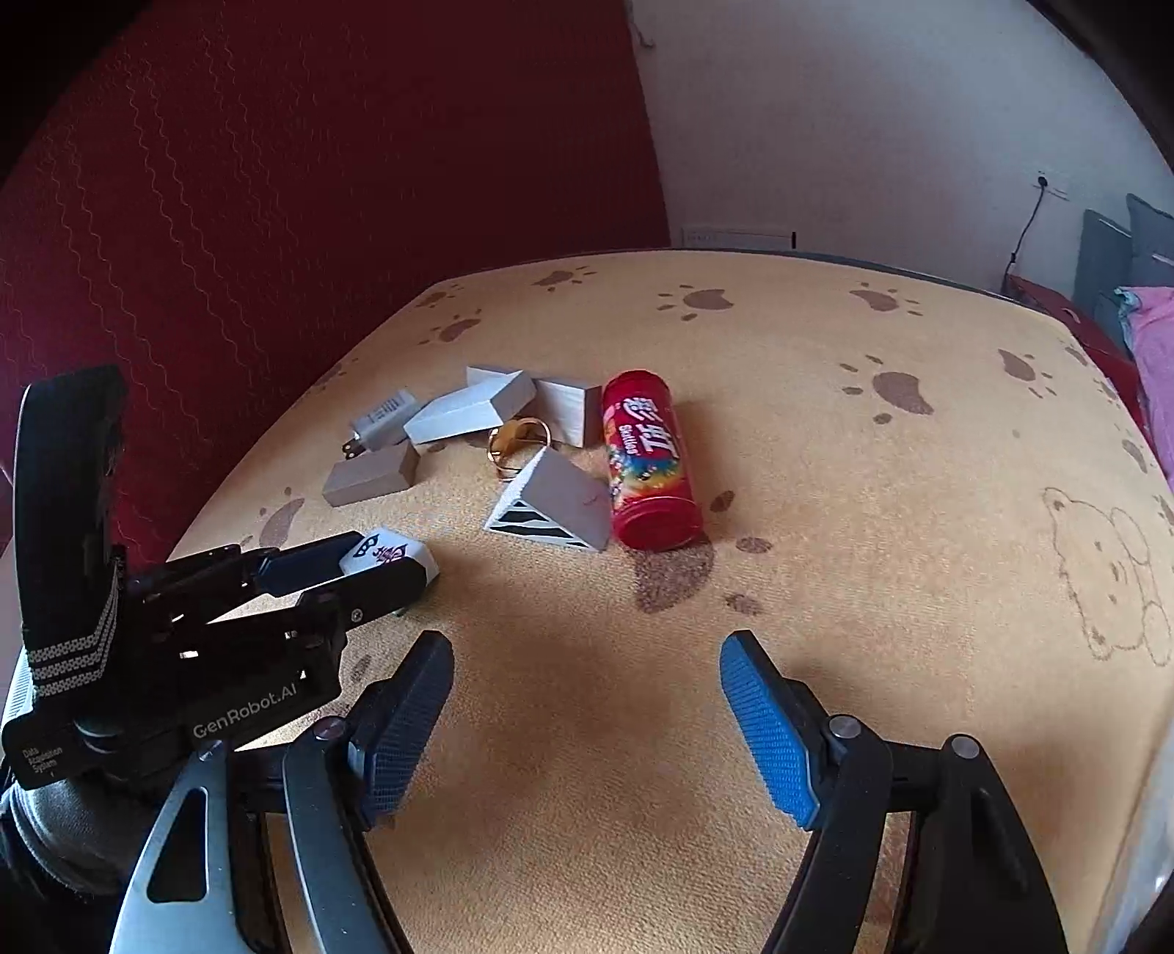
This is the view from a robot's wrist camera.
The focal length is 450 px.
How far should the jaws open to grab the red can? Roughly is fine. ~3 centimeters
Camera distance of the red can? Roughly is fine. ~17 centimeters
